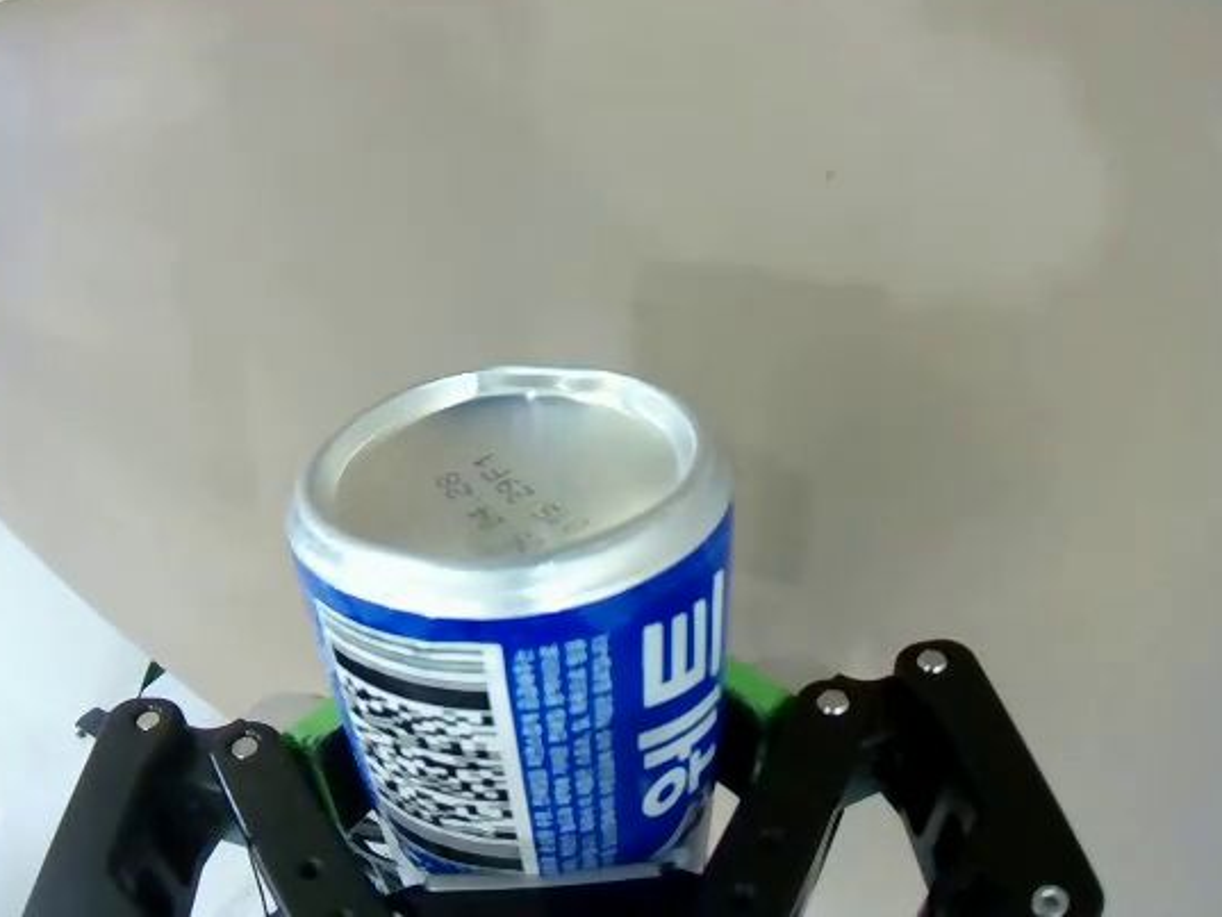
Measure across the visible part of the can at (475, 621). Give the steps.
True size ≈ 5.0 cm
Endpoints: (315, 621), (724, 621)
Size in pixels = 724 − 315 = 409 px
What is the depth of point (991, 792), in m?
0.08
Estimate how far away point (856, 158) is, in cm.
14.0
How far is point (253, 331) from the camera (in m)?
0.25
